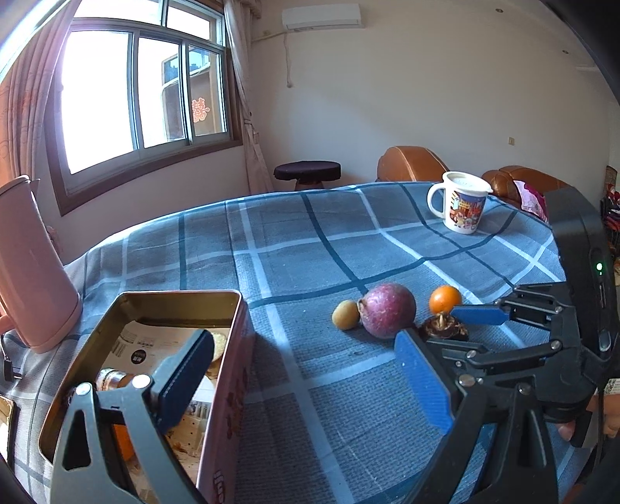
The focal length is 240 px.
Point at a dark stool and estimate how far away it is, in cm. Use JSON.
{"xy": [310, 174], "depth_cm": 190.7}
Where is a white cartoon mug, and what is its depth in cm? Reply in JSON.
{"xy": [465, 191], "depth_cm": 31.8}
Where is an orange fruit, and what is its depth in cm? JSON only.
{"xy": [444, 298], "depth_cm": 19.6}
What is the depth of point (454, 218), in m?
0.365
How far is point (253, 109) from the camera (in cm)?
207.5
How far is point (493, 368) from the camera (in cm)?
9.6
